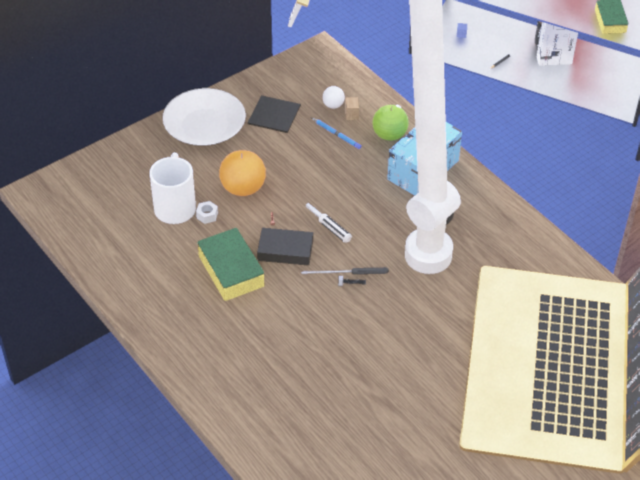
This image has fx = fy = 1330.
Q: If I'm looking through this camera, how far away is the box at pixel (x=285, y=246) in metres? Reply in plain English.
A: Looking through the camera, the box at pixel (x=285, y=246) is about 2.19 m away.
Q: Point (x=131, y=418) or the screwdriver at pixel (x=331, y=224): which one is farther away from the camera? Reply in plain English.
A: Looking at point (x=131, y=418) and the screwdriver at pixel (x=331, y=224), the one further back is point (x=131, y=418).
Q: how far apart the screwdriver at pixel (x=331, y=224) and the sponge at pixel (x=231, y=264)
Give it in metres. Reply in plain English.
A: The straight-line distance between the screwdriver at pixel (x=331, y=224) and the sponge at pixel (x=231, y=264) is 0.19 m.
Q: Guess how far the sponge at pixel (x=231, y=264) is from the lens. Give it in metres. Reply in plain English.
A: In camera coordinates, the sponge at pixel (x=231, y=264) has a depth of 2.14 m.
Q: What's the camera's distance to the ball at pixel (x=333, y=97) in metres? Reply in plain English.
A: The range from the camera to the ball at pixel (x=333, y=97) is 2.42 m.
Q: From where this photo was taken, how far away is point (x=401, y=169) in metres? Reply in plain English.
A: Point (x=401, y=169) lies at roughly 2.28 m from the camera.
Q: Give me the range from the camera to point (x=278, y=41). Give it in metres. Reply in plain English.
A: In this image, the depth of point (x=278, y=41) is roughly 3.79 m.
